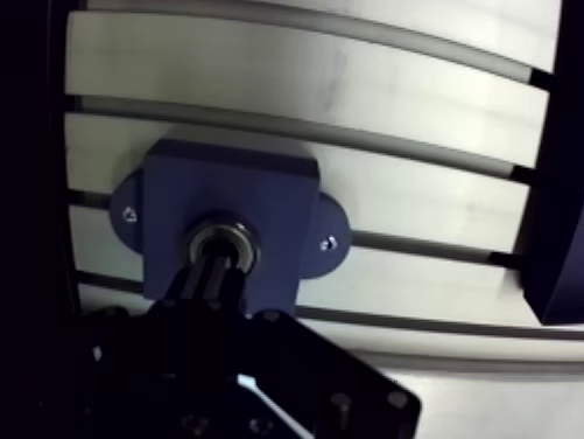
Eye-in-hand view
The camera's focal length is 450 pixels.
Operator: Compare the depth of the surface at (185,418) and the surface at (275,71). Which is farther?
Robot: the surface at (275,71)
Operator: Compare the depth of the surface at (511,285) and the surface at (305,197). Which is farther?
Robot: the surface at (511,285)
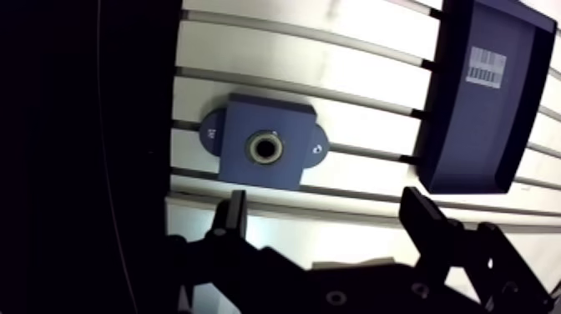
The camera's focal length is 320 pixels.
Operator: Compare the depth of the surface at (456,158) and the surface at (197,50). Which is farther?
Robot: the surface at (456,158)
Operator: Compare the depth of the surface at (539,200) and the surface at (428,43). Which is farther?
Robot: the surface at (539,200)
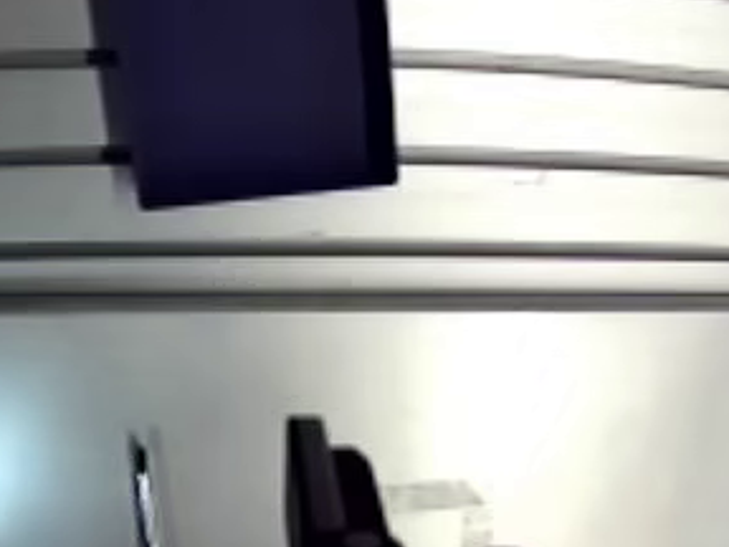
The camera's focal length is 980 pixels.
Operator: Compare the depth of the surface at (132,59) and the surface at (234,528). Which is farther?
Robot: the surface at (234,528)
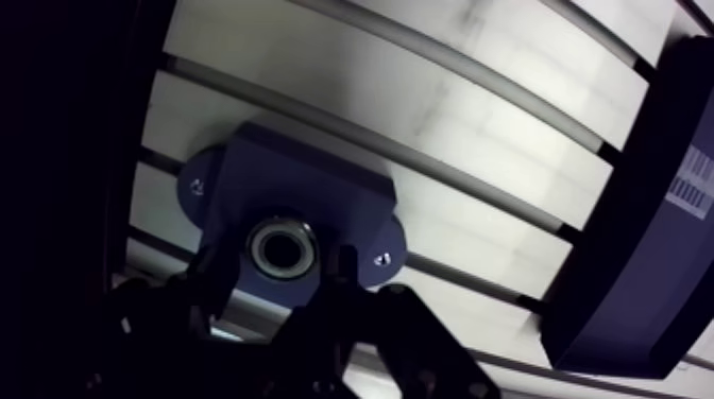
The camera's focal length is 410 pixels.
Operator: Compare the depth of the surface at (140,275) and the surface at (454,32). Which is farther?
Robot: the surface at (140,275)
